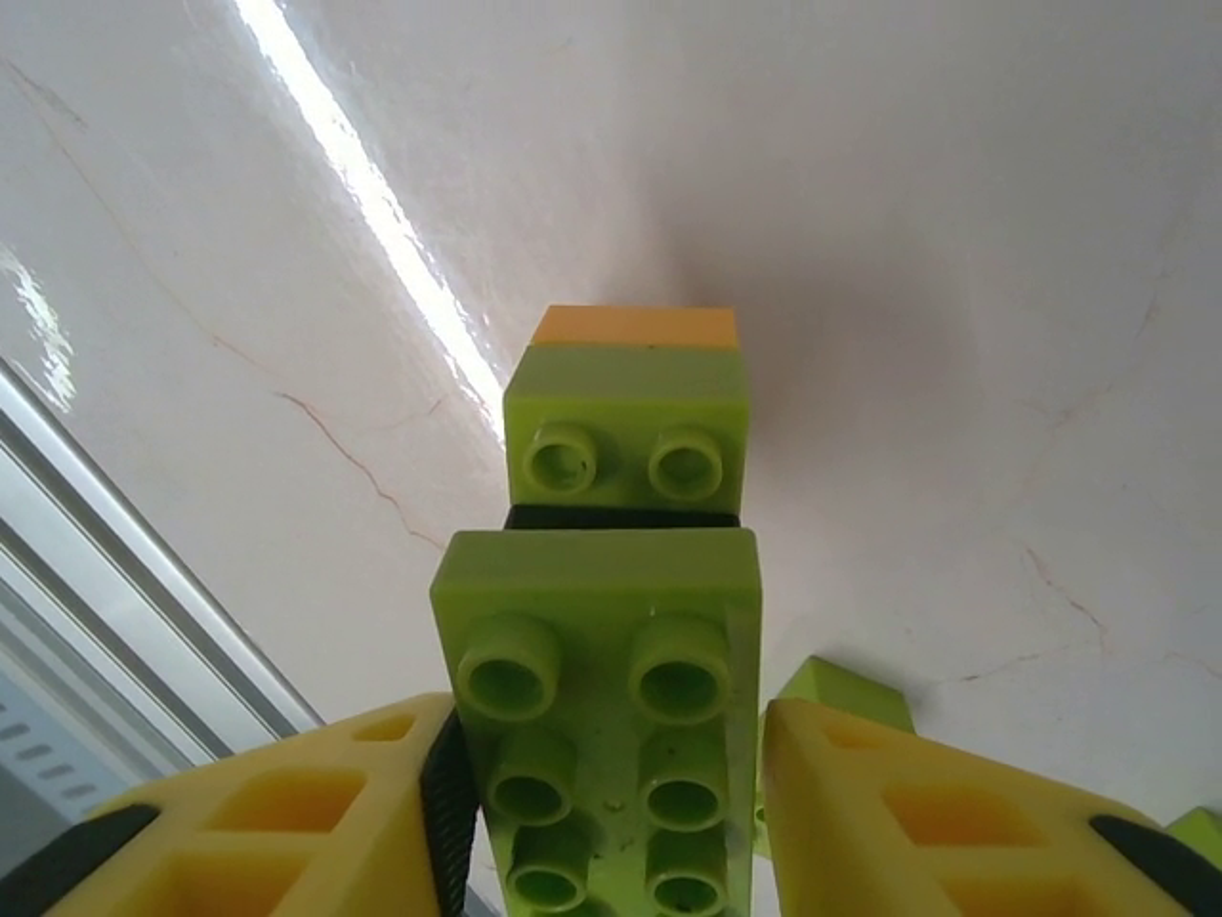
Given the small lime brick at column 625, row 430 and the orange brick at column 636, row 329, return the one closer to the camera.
The small lime brick
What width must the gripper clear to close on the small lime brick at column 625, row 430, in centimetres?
3.1 cm
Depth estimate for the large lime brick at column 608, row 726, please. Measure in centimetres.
8.2 cm
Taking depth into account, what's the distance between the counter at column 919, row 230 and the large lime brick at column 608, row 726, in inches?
4.9 in
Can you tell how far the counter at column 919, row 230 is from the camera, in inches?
6.1 in
